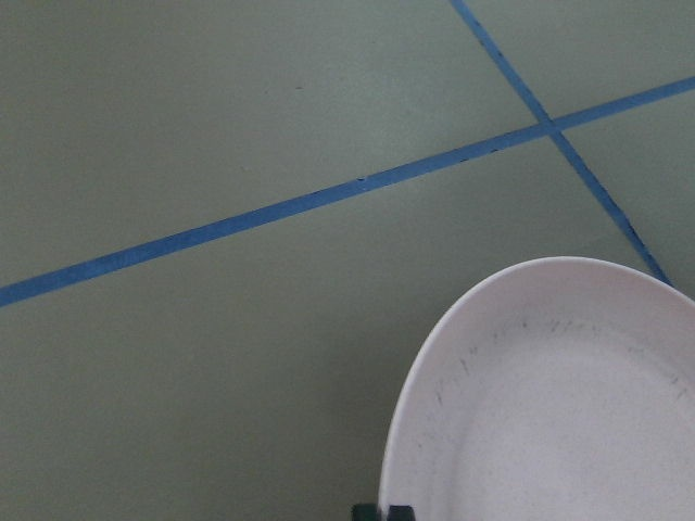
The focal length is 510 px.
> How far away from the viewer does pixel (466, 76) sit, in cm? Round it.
34 centimeters.
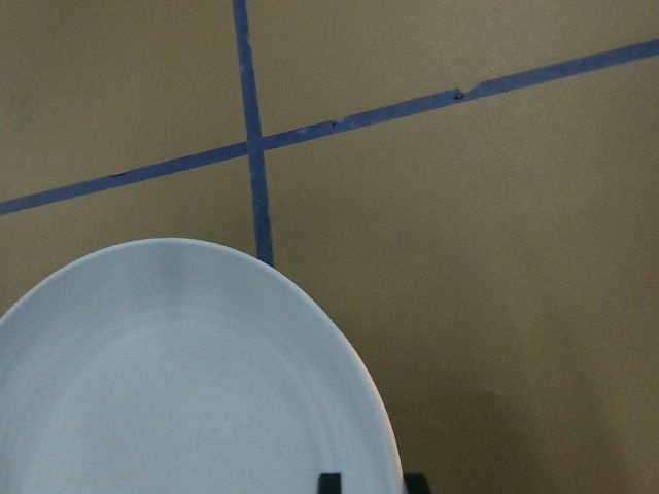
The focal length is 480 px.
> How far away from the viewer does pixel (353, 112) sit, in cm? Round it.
29 centimeters.
